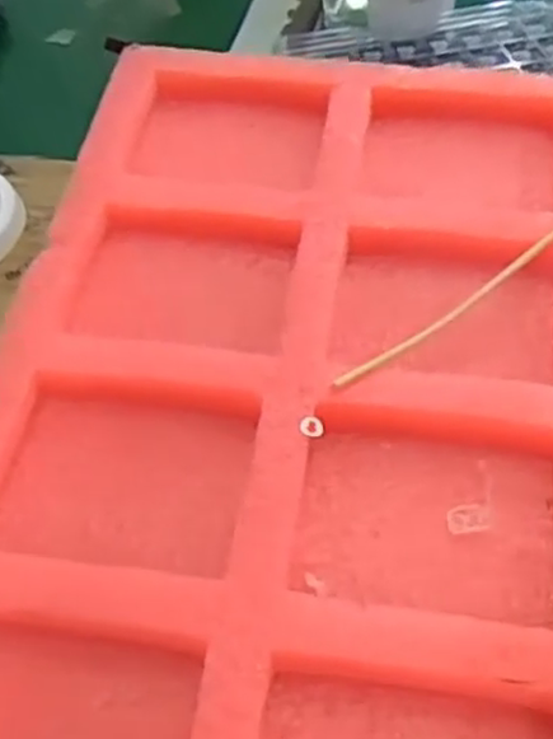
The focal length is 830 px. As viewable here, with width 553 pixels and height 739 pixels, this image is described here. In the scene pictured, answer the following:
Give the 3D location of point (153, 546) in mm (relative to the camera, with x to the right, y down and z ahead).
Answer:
(-31, 45, 204)

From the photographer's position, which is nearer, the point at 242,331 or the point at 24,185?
the point at 242,331

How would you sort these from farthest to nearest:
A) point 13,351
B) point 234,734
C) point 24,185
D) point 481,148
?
1. point 24,185
2. point 481,148
3. point 13,351
4. point 234,734

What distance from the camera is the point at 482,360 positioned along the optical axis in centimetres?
23.8

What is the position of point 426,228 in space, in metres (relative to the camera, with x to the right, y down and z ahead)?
(0.046, -0.042, 0.261)

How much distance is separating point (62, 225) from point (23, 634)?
13.0cm

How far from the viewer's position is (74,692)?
0.586ft

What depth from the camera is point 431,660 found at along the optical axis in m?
0.172

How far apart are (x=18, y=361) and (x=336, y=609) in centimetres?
11.0

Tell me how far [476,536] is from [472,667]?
0.040 metres

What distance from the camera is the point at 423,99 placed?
302mm

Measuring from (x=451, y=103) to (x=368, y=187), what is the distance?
0.179ft

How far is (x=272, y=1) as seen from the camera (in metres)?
0.449

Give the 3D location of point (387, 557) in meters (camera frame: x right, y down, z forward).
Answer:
(0.027, 0.046, 0.200)

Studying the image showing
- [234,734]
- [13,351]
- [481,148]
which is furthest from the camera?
[481,148]

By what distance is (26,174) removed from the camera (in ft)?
1.109

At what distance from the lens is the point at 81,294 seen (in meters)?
0.248

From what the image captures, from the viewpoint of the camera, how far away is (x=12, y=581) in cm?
18.7

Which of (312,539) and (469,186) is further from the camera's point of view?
(469,186)

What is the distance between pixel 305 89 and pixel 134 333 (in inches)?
4.90

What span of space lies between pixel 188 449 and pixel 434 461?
0.216ft

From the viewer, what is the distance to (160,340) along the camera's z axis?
0.235 metres
